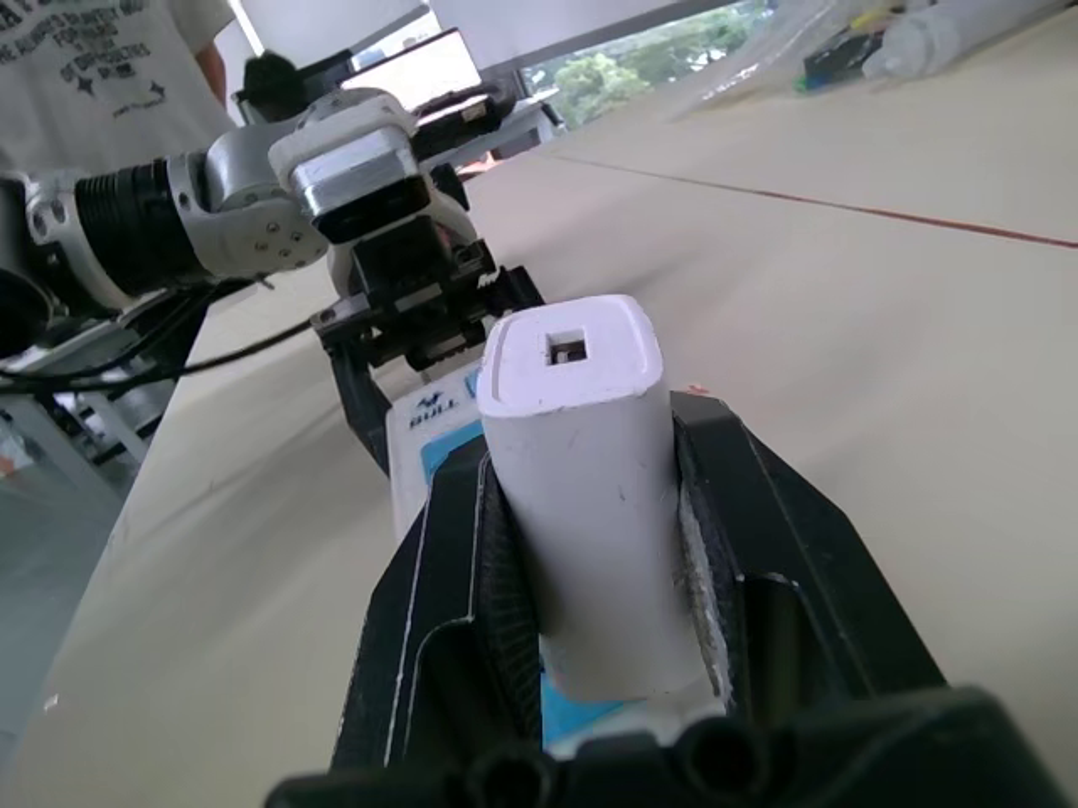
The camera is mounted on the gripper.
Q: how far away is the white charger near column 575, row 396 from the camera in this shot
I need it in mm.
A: 73 mm
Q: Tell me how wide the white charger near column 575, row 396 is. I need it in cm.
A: 1.9 cm
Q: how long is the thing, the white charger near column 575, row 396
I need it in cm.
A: 5.3 cm
